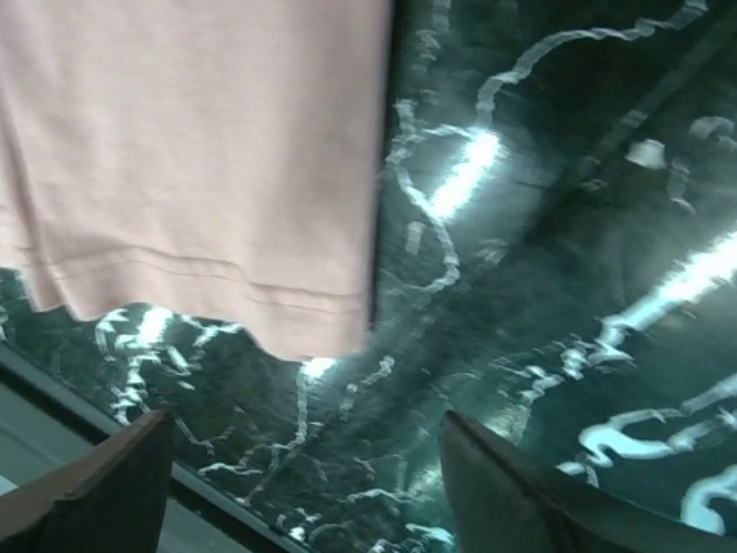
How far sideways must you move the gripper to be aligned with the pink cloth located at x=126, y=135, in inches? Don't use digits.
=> left: two inches
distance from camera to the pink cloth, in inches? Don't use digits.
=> seven inches
